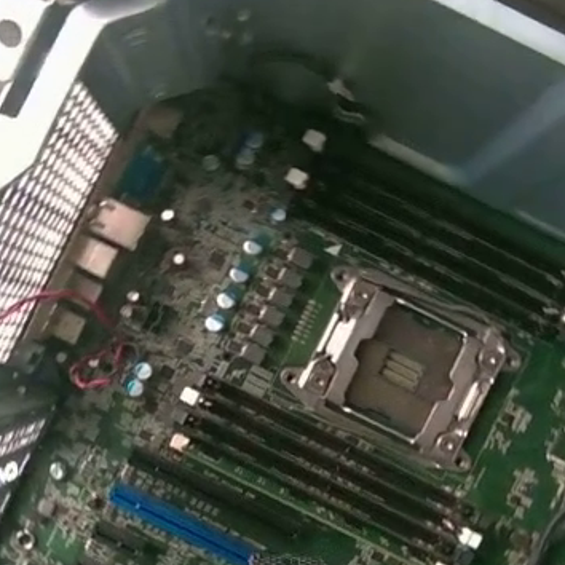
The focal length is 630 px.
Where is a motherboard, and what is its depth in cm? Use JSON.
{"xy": [335, 361], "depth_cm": 30.8}
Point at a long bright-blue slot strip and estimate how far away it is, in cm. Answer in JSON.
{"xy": [161, 516], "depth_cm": 30.6}
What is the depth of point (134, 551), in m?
0.31
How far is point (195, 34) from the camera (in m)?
0.23
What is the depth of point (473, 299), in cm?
31.2
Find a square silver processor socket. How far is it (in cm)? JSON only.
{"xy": [404, 366], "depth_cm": 31.4}
